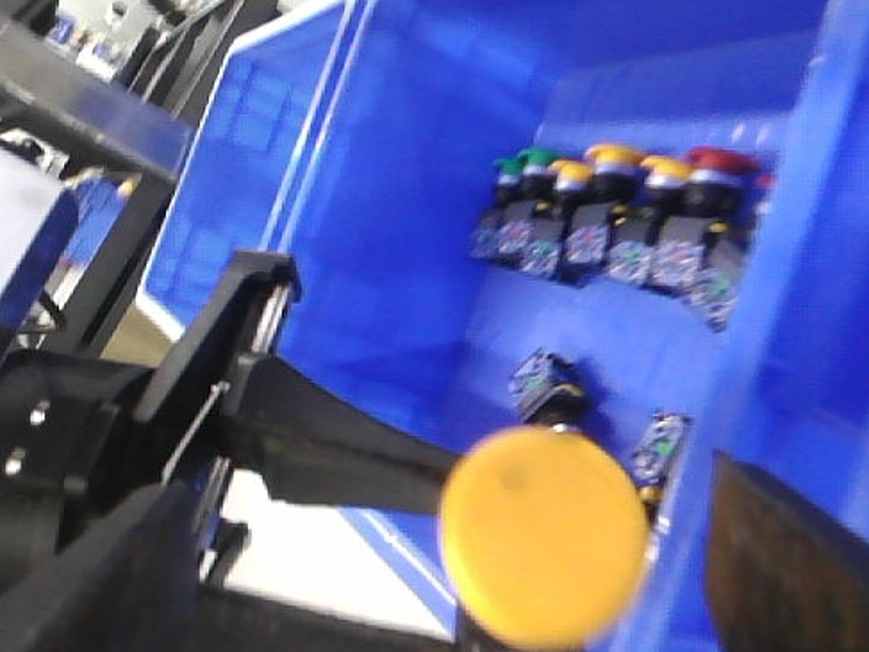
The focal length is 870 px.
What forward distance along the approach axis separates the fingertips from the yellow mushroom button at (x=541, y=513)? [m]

Close to 0.032 m.

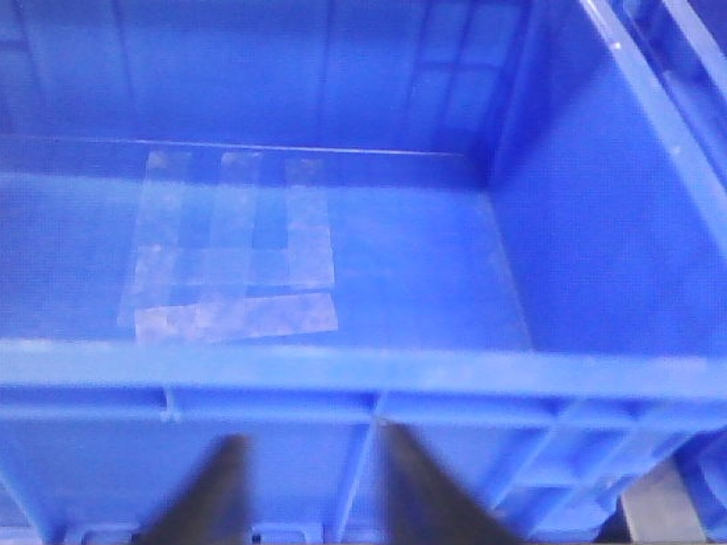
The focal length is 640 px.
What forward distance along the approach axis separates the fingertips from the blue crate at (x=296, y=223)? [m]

Close to 0.328 m.

